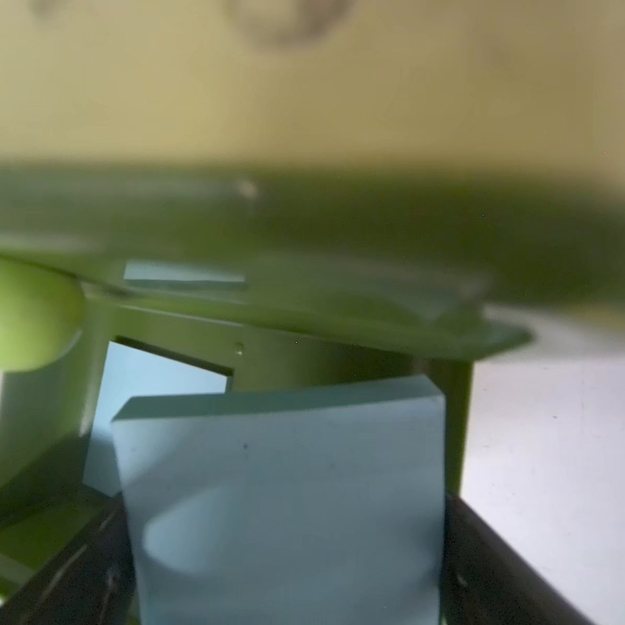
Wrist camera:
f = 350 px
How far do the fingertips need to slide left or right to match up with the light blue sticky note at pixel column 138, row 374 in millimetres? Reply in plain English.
77 millimetres to the left, approximately.
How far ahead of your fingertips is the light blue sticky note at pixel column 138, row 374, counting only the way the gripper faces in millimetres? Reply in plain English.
Still 93 millimetres.
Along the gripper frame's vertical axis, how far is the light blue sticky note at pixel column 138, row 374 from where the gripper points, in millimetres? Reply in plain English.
Move the gripper 26 millimetres down.
